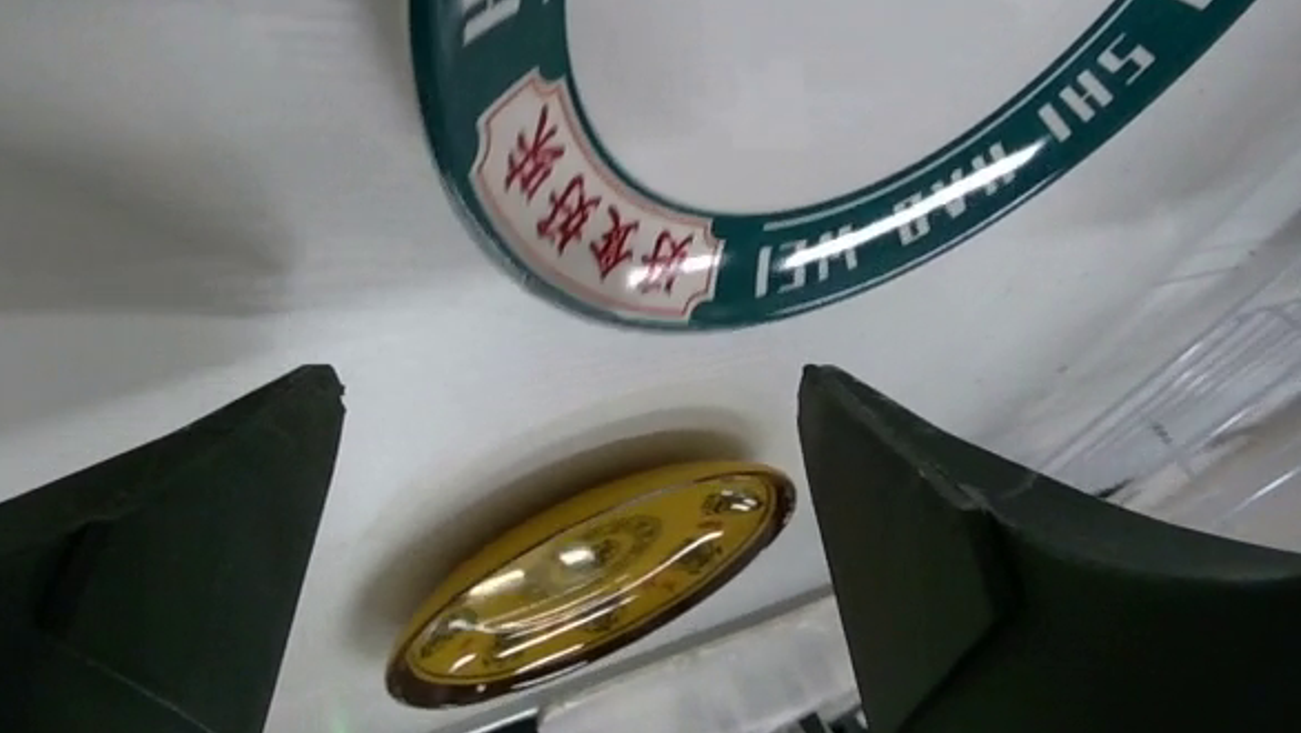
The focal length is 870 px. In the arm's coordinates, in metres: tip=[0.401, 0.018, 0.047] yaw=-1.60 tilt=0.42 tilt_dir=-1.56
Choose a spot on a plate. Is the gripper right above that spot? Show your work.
Plate: at (771, 14)
Spot straight below the gripper: (504, 268)
Offset right in the picture ≈ 0.051 m
Offset up in the picture ≈ 0.044 m
Picture right, in the arm's axes = (cos(yaw), sin(yaw)) = (cos(-1.60), sin(-1.60)) = (-0.029, -1.000)
Picture up, in the arm's axes = (-sin(yaw), cos(yaw)) = (1.000, -0.029)
Move = offset right * picture right + offset up * picture up = 0.051 * (-0.029, -1.000) + 0.044 * (1.000, -0.029) = (0.043, -0.052) m
Goal = tip + move = (0.401, 0.018) + (0.043, -0.052) = (0.444, -0.034) m
Distance to move = sqrt(0.043^2 + (-0.052)^2) = 0.067 m
Lined up (within 0.02 m)? 0.067 >= 0.02, so no
